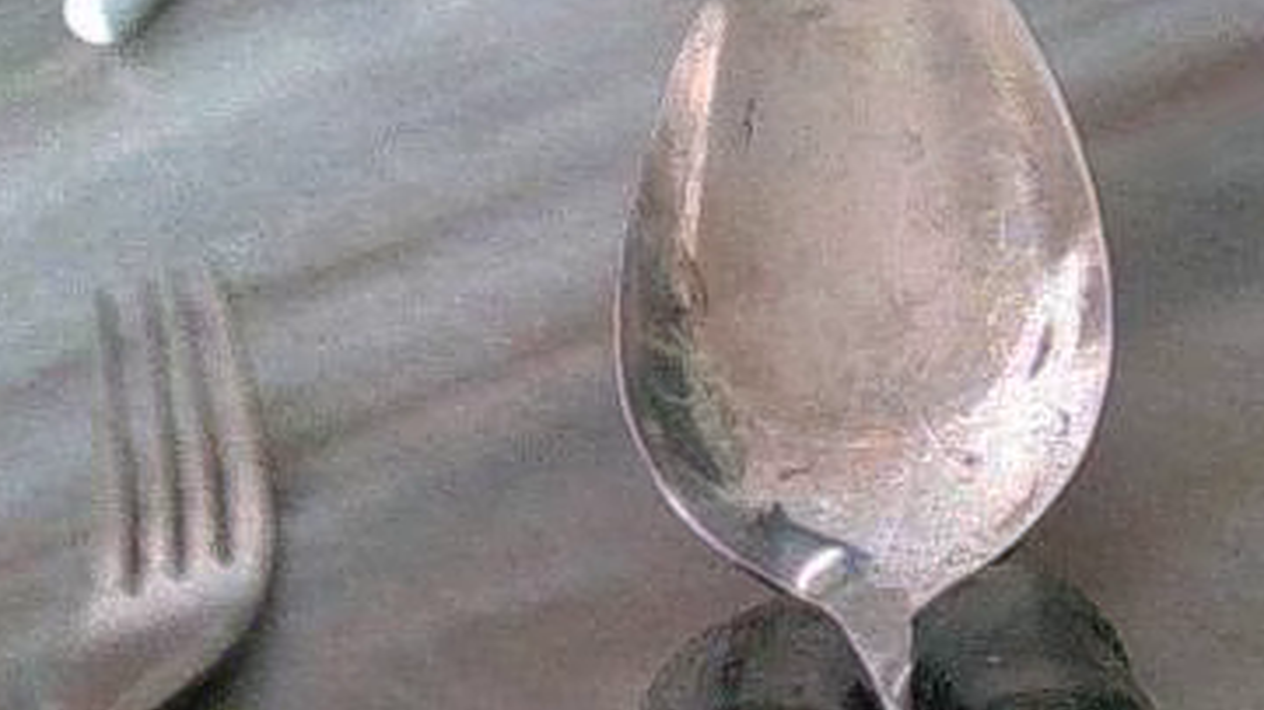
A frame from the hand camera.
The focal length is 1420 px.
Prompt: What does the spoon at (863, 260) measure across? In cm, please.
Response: 4.3 cm.

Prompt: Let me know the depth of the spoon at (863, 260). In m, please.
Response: 0.116 m.

